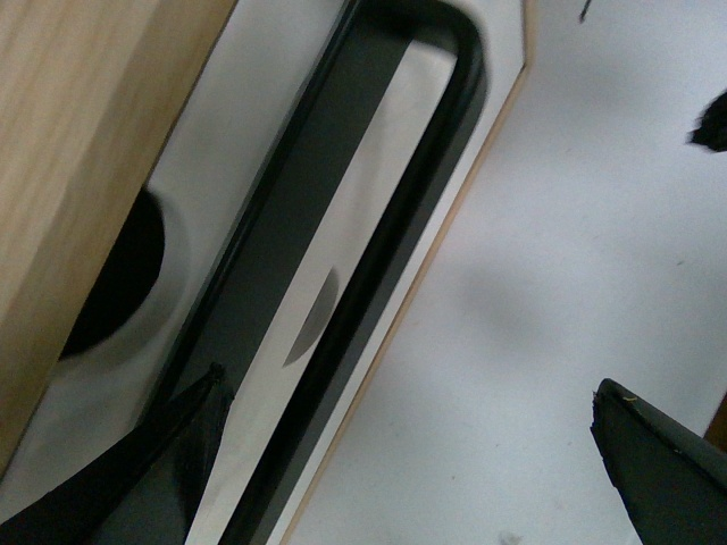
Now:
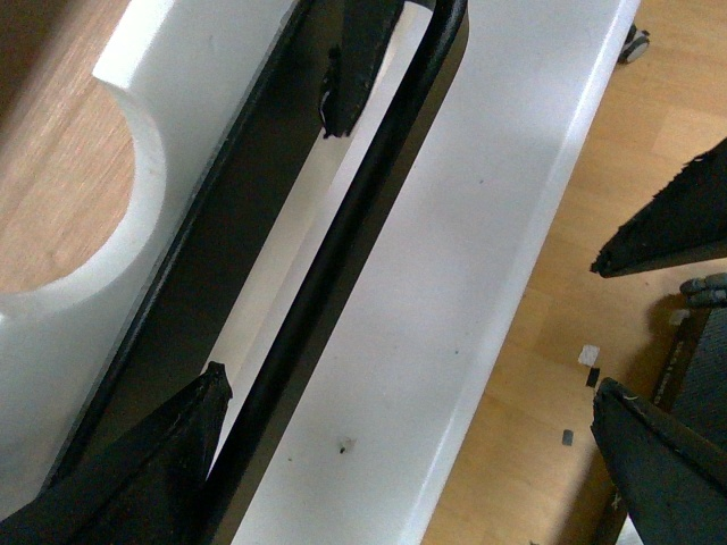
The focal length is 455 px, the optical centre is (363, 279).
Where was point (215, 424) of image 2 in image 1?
on the gripper
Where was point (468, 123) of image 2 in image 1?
[672, 191]
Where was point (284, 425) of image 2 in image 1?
on the gripper
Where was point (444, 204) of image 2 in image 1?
[638, 287]
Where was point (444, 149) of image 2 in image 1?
[640, 221]
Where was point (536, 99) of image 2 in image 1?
out of view
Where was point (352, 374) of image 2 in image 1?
[522, 467]
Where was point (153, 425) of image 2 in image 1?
on the gripper
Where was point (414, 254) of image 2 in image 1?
[598, 342]
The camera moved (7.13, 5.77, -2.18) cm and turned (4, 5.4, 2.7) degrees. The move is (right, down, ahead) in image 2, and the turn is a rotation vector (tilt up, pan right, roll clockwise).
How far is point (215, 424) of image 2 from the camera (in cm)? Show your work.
In image 1: it moves with the camera, so can't triangulate
Estimated depth ≈ 9.2 cm
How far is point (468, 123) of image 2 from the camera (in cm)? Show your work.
In image 1: (672, 191)
Lens distortion: small
Corrected for the turn = (672, 191) rotated by (-4, -5.4, -2.7) degrees = (607, 215)
Parallax in x = 607 - 468 = 139 px
Pixels from centre = 607 - 363 = 244 px
Depth = (focal length * move right - pixels from centre * move ahead) / parallax = (455 * 7.13 - 244 * (-2.18)) / 139 = (3244.15 - (-531.92)) / 139 = 3776.07 / 139 = 27.2 cm
